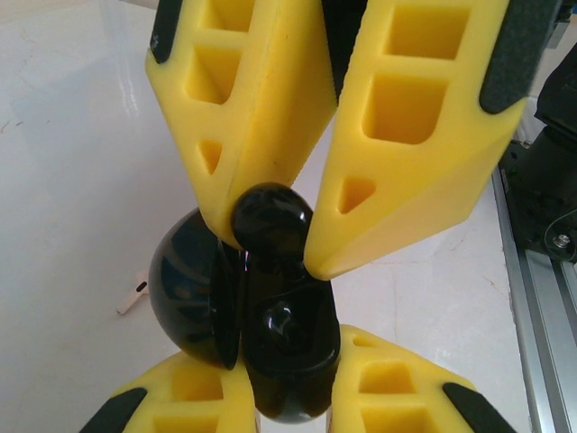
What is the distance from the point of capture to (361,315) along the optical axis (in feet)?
0.814

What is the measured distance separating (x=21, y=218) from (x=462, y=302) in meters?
0.339

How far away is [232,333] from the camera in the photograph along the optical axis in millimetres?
71

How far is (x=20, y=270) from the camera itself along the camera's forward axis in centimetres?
23.4

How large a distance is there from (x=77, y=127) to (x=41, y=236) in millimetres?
148

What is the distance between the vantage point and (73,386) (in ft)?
0.621

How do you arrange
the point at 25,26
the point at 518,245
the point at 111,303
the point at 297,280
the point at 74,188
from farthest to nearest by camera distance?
the point at 25,26 → the point at 518,245 → the point at 74,188 → the point at 111,303 → the point at 297,280

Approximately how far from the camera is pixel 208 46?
0.065m

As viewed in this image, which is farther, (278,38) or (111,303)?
(111,303)

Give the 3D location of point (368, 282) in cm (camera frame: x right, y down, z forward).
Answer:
(6.0, 5.2, 26.9)

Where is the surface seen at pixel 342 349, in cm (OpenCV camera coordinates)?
(1.1, 2.9, 7.5)

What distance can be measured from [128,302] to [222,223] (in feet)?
0.627

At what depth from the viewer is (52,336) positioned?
20.7cm

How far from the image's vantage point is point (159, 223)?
0.921 feet

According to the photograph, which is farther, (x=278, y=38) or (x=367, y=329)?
(x=367, y=329)

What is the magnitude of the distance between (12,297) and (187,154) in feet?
0.745

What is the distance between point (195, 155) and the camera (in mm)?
65

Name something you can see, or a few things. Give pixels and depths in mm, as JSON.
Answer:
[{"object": "black earbud", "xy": [270, 216], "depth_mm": 58}, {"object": "open black case", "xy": [284, 325], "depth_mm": 75}, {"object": "pale pink earbud", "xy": [135, 293], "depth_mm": 225}, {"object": "lid", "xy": [185, 289], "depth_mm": 65}, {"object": "counter", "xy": [72, 180], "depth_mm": 301}]
